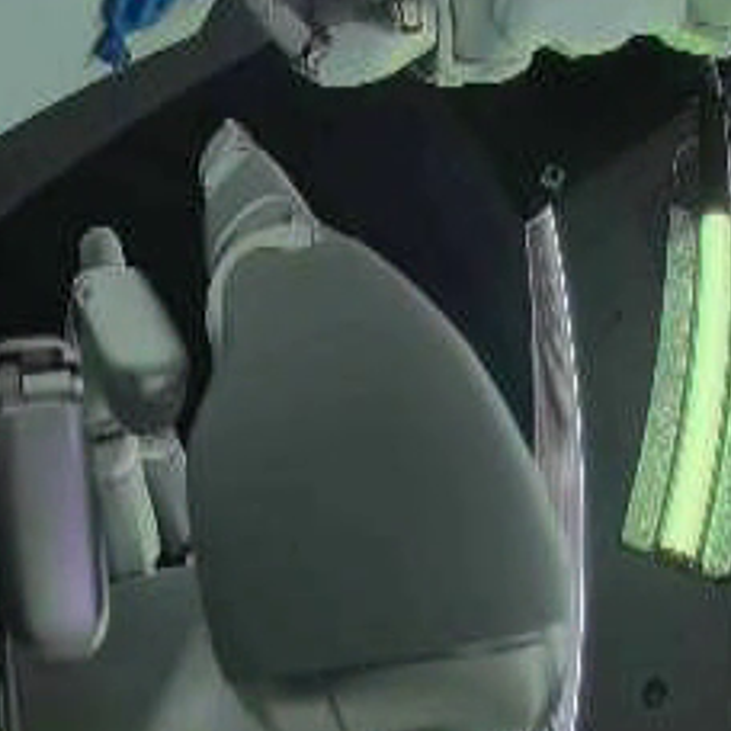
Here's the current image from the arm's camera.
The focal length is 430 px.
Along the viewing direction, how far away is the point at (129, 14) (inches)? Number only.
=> 7.7
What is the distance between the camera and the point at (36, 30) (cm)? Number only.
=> 14.4
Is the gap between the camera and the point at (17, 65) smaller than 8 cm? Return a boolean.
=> false
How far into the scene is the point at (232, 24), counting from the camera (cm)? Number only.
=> 42.8
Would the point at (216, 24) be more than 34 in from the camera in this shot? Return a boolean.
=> false
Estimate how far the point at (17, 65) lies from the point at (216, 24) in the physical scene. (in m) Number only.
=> 0.291
